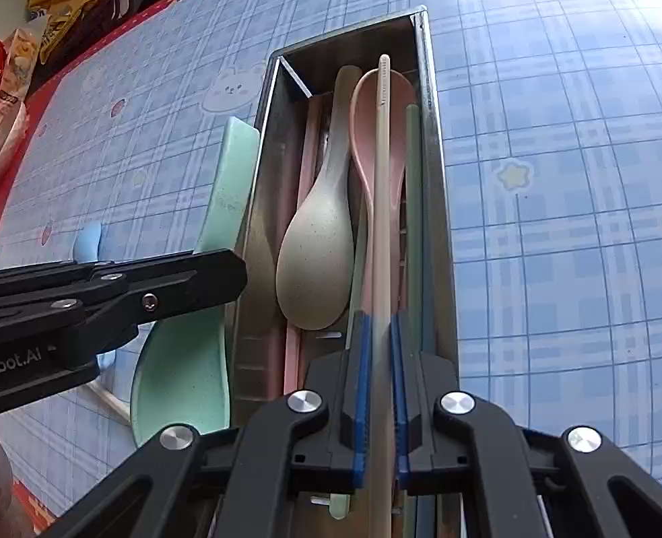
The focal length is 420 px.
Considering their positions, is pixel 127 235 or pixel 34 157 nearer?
pixel 127 235

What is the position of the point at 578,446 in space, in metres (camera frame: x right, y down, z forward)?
(0.045, 0.035, 0.063)

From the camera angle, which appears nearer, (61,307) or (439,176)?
(61,307)

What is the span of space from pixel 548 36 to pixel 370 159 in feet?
0.437

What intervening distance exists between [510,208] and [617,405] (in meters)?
0.099

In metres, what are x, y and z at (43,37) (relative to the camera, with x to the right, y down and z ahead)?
(-0.724, -0.517, 0.705)

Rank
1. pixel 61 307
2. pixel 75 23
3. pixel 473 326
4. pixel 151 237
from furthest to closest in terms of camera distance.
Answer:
pixel 75 23, pixel 151 237, pixel 473 326, pixel 61 307

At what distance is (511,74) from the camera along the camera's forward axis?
192 millimetres

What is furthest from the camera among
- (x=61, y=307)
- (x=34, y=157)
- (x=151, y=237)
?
(x=34, y=157)

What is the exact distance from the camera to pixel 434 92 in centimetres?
16.1

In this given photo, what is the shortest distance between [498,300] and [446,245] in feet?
0.149

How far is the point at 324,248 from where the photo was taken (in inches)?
7.43

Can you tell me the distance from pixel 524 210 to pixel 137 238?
0.263m

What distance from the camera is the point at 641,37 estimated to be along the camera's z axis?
0.520 ft

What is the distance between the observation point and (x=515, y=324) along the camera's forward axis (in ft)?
0.517

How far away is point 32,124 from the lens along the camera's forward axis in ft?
1.911

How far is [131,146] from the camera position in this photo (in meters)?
0.345

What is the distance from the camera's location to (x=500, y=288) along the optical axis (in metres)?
0.165

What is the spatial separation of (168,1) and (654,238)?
618mm

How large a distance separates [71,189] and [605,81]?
481 millimetres

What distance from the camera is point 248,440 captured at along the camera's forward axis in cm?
7.4

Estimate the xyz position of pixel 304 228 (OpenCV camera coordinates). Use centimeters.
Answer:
(-1.2, -1.9, 19.4)

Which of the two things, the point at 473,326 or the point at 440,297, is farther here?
the point at 473,326
